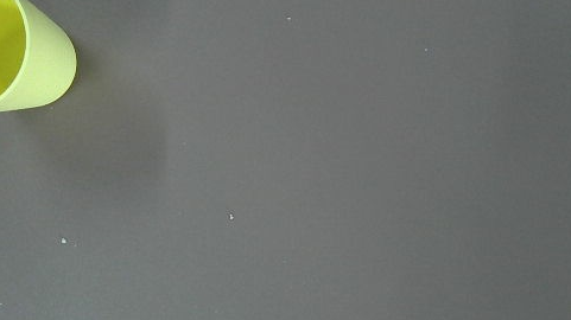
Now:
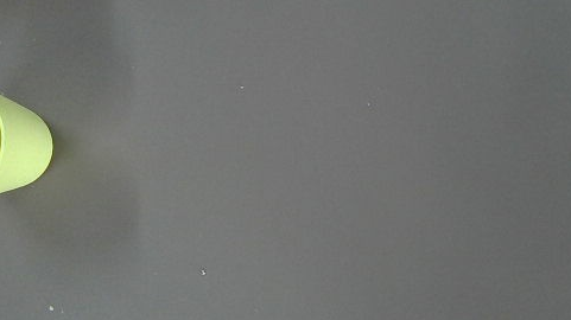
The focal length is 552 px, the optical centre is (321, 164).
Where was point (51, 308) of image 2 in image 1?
[64, 241]
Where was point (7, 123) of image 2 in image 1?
[33, 33]
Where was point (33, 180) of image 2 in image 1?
[53, 101]
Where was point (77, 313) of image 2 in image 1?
[92, 249]
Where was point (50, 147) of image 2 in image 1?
[74, 66]
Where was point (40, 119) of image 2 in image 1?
[66, 34]
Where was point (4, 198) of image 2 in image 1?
[19, 118]
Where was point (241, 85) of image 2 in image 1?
[288, 17]
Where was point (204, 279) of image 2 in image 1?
[231, 224]
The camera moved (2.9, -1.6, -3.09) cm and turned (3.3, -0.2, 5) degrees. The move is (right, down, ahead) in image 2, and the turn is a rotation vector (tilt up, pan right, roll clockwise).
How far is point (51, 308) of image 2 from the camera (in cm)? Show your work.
In image 1: (64, 241)
Lens distortion: small
Corrected for the turn = (64, 241) rotated by (-3.3, 0.2, -5) degrees = (73, 296)
Disparity in x = 73 - 51 = 22 px
Pixels from centre = 73 - 321 = -248 px
Depth = (focal length · move right - pixels from centre · move ahead) / disparity = (552 · 2.9 - (-248) · (-3.09)) / 22 = (1600.8 - 766.32) / 22 = 834.48 / 22 = 37.9 cm
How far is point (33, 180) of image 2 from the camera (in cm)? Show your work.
In image 1: (53, 101)
Lens distortion: small
Corrected for the turn = (53, 101) rotated by (-3.3, 0.2, -5) degrees = (53, 156)
Disparity in y = 156 - 180 = -24 px
Pixels from centre = 156 - 164 = -8 px
Depth = (focal length · move down - pixels from centre · move ahead) / disparity = (552 · (-1.6) - (-8) · (-3.09)) / (-24) = (-883.2 - 24.72) / (-24) = -907.92 / (-24) = 37.8 cm
